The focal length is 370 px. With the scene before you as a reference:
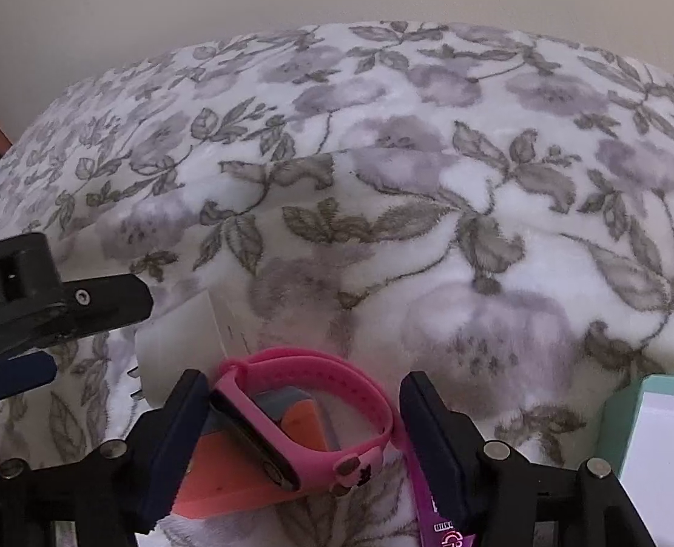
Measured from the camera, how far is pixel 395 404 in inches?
5.27

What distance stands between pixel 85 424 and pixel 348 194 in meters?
0.189

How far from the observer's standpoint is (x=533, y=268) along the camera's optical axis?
14.8 cm

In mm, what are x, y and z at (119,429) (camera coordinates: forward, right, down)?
(151, -106, 78)

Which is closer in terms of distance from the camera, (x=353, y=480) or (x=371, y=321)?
(x=353, y=480)

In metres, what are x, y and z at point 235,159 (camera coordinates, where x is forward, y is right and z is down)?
(0.235, -0.067, -0.076)

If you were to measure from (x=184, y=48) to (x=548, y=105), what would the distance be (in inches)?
17.71

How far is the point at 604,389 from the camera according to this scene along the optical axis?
0.116 metres

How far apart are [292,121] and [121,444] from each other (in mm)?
225

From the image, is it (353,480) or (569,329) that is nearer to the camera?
(353,480)

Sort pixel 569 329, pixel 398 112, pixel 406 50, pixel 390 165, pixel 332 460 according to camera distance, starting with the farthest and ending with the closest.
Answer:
pixel 406 50 → pixel 398 112 → pixel 390 165 → pixel 569 329 → pixel 332 460

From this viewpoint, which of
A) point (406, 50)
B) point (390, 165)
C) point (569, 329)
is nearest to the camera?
point (569, 329)

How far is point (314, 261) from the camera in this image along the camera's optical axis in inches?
6.97

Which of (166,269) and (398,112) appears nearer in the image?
(166,269)

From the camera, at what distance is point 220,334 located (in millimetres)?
138

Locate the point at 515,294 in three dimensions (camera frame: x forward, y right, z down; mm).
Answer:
(145, 76, 8)

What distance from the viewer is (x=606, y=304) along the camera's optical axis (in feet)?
0.429

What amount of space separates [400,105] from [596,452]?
0.222m

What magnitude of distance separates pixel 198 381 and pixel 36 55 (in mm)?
938

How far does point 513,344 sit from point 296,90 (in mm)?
236

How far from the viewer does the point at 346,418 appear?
13.5cm

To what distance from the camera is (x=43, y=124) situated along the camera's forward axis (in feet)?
1.517

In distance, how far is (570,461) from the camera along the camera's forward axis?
0.106 m
